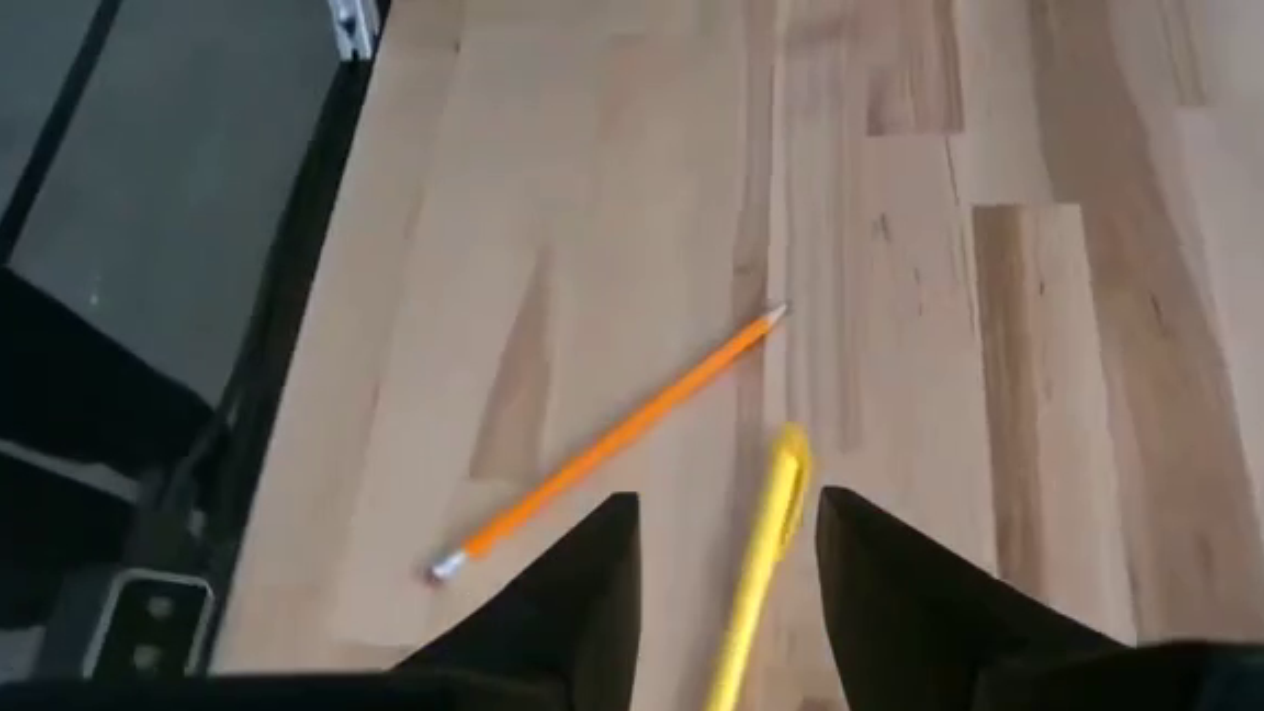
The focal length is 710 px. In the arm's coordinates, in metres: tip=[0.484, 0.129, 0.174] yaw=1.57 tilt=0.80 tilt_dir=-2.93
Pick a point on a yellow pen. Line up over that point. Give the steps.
Yellow pen: at (753, 591)
Where the gripper would land: (781, 632)
Error right in the picture: about -0.009 m
Error up in the picture: about 0.014 m
Picture right, in the arm's axes = (cos(yaw), sin(yaw)) = (cos(1.57), sin(1.57)) = (0.001, 1.000)
Picture up, in the arm's axes = (-sin(yaw), cos(yaw)) = (-1.000, 0.001)
Move = error right * picture right + error up * picture up = -0.009 * (0.001, 1.000) + 0.014 * (-1.000, 0.001) = (-0.014, -0.009) m
Target = tip + move = (0.484, 0.129) + (-0.014, -0.009) = (0.470, 0.120) m
Distance to move = sqrt((-0.014)^2 + (-0.009)^2) = 0.017 m
Already lined up (within 0.02 m)? 0.017 < 0.02, so yes
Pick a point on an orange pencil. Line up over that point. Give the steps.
Orange pencil: at (600, 448)
Where the gripper would land: (781, 632)
Error right in the picture: about -0.070 m
Error up in the picture: about 0.074 m
Picture right, in the arm's axes = (cos(yaw), sin(yaw)) = (cos(1.57), sin(1.57)) = (0.001, 1.000)
Picture up, in the arm's axes = (-sin(yaw), cos(yaw)) = (-1.000, 0.001)
Move = error right * picture right + error up * picture up = -0.070 * (0.001, 1.000) + 0.074 * (-1.000, 0.001) = (-0.074, -0.070) m
Target = tip + move = (0.484, 0.129) + (-0.074, -0.070) = (0.410, 0.059) m
Distance to move = sqrt((-0.074)^2 + (-0.070)^2) = 0.102 m
Already lined up (within 0.02 m)? 0.102 >= 0.02, so no
